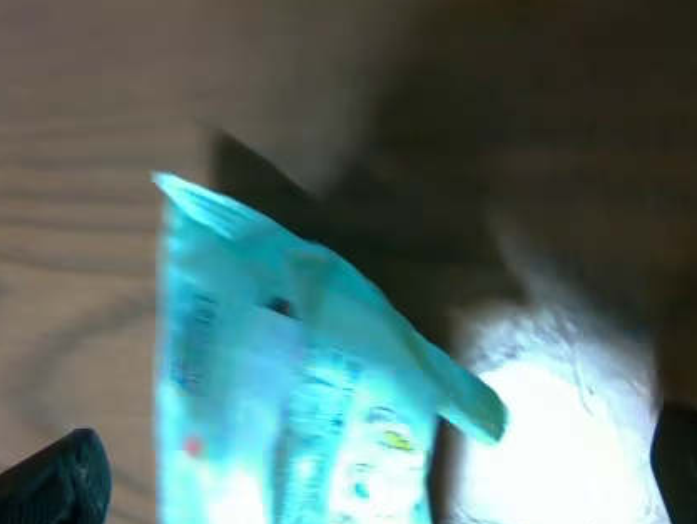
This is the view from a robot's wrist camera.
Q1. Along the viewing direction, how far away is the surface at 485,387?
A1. 10.9 centimeters.

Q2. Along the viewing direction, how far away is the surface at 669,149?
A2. 8.9 centimeters.

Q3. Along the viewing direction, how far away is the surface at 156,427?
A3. 15.9 centimeters.

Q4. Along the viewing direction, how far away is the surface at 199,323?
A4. 10.2 centimeters.

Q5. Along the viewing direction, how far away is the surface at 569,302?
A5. 10.2 centimeters.

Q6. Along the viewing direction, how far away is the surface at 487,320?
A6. 11.0 centimeters.

